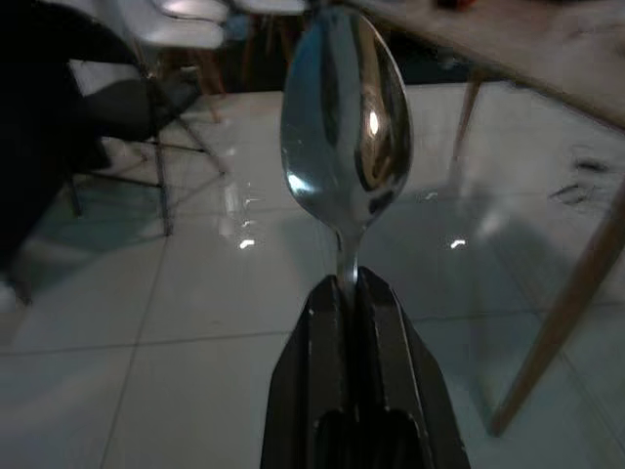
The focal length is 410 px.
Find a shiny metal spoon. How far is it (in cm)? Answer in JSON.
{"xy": [344, 137], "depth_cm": 10.7}
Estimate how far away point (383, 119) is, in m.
0.106
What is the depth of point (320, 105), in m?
0.109
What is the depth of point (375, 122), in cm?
10.6
